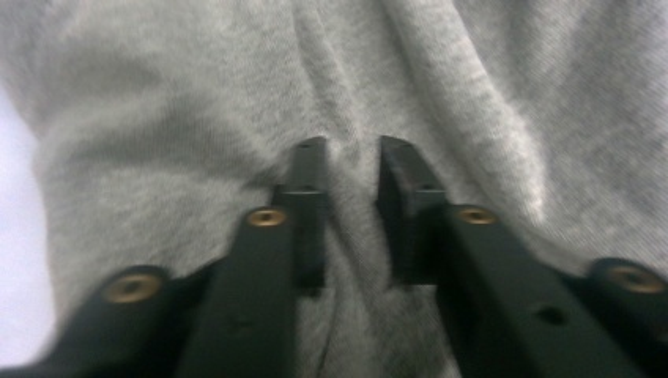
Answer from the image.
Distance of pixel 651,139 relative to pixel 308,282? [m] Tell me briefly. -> I'd say 0.14 m.
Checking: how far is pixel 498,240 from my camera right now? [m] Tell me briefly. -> 0.07 m or so.
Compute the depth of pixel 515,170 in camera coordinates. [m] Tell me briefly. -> 0.11 m, roughly.
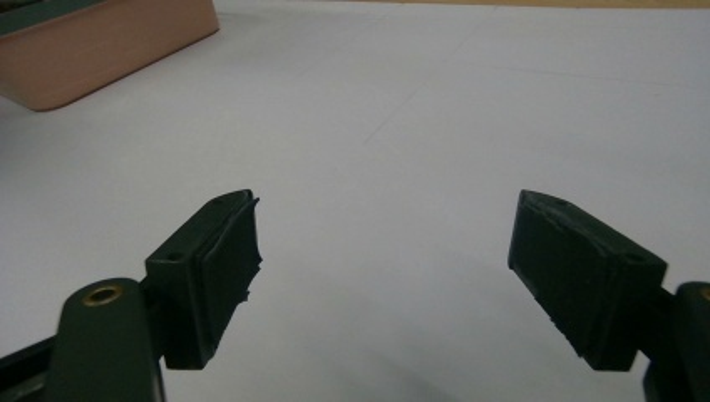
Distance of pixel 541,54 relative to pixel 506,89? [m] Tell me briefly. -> I'd say 0.07 m.
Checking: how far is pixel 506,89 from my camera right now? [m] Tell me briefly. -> 0.27 m or so.
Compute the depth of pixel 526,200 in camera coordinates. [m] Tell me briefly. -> 0.09 m, roughly.
